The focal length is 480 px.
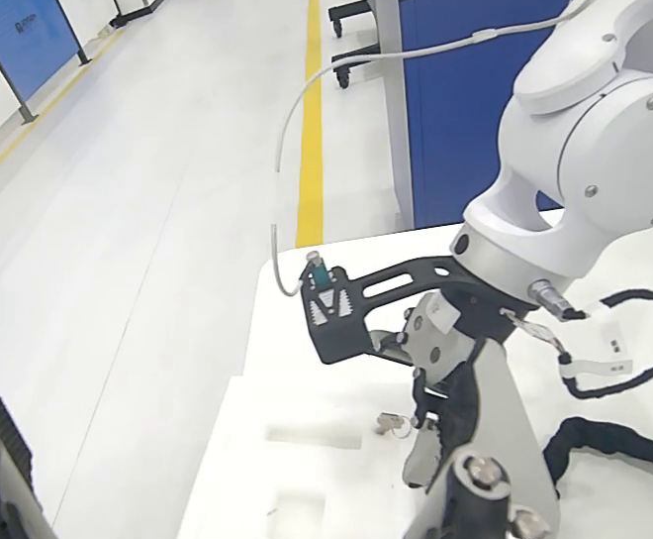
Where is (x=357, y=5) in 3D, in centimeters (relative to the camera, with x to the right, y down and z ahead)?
(19.1, -169.3, 326.9)

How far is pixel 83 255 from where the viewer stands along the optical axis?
2020mm

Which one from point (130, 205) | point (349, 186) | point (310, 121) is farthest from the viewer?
point (310, 121)

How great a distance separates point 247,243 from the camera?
1839mm

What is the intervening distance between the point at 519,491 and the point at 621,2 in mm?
276

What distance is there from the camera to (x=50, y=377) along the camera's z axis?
4.849 feet

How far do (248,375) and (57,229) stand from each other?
214.2cm

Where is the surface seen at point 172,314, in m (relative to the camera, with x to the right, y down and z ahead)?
(-0.536, 0.155, 1.608)

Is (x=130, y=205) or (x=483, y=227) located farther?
(x=130, y=205)

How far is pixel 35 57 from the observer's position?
3.91 metres

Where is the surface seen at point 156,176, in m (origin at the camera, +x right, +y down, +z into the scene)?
(-0.885, -0.495, 2.432)

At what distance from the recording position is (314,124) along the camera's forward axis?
248.7 cm

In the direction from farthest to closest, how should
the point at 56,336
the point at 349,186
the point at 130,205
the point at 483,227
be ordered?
the point at 130,205 > the point at 349,186 > the point at 56,336 > the point at 483,227

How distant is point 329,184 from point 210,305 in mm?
756

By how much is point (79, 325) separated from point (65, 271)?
16.52 inches

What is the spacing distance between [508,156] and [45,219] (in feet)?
8.62

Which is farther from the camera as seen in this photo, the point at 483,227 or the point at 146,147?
the point at 146,147

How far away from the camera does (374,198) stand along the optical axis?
1919 millimetres

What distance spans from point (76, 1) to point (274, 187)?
407.1cm

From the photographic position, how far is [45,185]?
2.71 metres

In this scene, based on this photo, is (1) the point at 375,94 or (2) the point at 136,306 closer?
(2) the point at 136,306

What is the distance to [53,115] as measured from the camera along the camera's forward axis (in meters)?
3.77

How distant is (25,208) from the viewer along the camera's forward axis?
2551 mm
